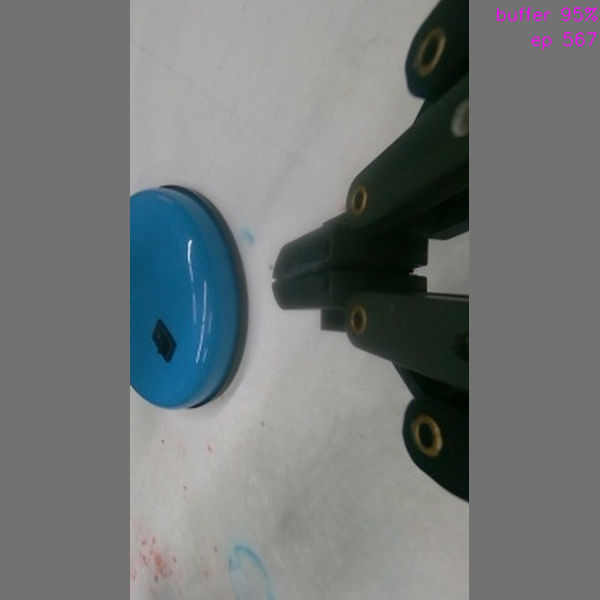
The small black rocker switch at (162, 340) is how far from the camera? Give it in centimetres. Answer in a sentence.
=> The camera is 19.9cm from the small black rocker switch at (162, 340).
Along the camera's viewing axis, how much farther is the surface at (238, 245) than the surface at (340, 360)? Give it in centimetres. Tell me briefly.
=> The surface at (238, 245) sits 3.6cm further back.
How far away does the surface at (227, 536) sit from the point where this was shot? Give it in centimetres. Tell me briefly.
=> About 22.1cm.
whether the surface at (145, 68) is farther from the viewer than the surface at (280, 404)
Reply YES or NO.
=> YES
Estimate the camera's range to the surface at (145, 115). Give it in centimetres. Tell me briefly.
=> 23.9cm.
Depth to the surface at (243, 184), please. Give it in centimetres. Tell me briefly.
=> Maybe 18.3cm.
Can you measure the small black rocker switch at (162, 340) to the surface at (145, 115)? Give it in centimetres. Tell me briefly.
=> That's roughly 15.7cm.
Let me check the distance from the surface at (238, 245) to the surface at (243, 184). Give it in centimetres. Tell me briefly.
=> Looks like 3.2cm.
